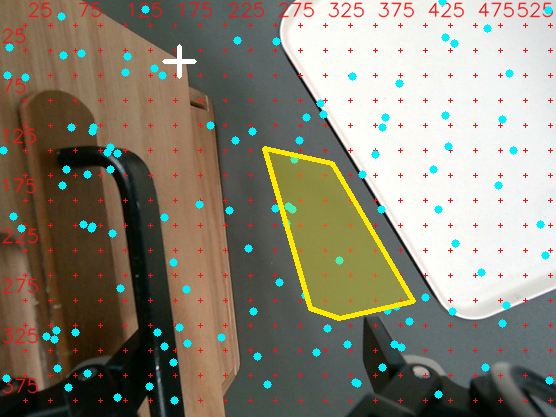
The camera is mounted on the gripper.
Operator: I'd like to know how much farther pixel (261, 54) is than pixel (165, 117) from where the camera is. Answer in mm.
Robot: 164
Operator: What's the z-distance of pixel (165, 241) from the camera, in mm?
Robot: 192
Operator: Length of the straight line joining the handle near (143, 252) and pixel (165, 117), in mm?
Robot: 120
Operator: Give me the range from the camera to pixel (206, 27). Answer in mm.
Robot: 385
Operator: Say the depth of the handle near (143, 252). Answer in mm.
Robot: 116
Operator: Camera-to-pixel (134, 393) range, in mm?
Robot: 110
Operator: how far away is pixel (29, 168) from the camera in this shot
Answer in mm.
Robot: 120
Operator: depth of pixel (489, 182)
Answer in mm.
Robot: 333
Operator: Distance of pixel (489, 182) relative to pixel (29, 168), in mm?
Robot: 368
